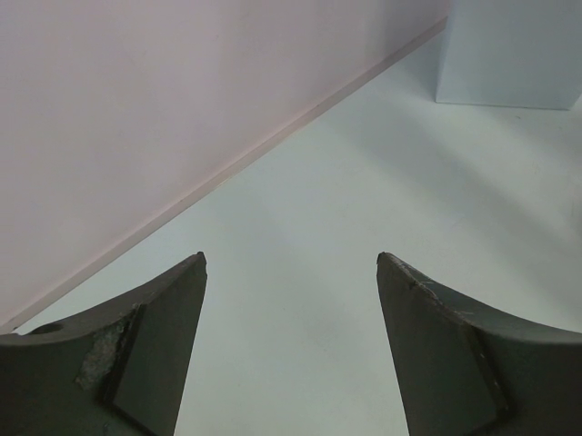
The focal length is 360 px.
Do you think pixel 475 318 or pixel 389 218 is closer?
pixel 475 318

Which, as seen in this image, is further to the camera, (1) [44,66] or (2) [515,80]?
(2) [515,80]

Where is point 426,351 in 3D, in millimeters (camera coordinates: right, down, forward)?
(35, 35, 94)

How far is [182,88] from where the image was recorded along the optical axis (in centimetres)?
48.9

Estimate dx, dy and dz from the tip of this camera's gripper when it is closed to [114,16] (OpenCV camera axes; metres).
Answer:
(-0.194, -0.239, 0.232)

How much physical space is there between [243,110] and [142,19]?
0.685 ft

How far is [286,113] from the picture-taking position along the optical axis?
2.132 feet

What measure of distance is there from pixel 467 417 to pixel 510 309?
473 mm

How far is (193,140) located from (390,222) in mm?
336

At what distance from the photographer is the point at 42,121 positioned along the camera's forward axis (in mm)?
411

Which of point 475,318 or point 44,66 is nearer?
point 475,318

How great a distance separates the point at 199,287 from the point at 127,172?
45.7 centimetres

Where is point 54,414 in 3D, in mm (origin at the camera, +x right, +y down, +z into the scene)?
(-41, 33, 60)

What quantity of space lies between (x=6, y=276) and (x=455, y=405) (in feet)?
2.165

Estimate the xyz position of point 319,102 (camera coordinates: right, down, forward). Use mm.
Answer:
(49, -227, 679)

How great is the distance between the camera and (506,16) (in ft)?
1.529

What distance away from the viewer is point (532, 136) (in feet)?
1.858

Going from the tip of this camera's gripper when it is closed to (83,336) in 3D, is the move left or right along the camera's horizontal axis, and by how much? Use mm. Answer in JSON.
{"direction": "left", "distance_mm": 38}

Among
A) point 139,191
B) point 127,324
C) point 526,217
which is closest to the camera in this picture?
point 127,324

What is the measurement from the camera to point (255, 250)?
0.571 metres

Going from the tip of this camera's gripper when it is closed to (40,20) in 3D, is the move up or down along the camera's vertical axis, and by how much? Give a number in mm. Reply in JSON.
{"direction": "up", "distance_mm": 216}

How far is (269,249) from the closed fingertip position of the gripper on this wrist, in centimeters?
42.1

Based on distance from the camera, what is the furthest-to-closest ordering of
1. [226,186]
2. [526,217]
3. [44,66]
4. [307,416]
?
[226,186] > [526,217] > [307,416] > [44,66]

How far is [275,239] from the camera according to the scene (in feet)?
1.878

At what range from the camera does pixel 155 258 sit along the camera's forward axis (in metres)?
0.598

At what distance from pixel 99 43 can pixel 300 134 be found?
348mm

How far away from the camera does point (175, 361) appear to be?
4.41 inches
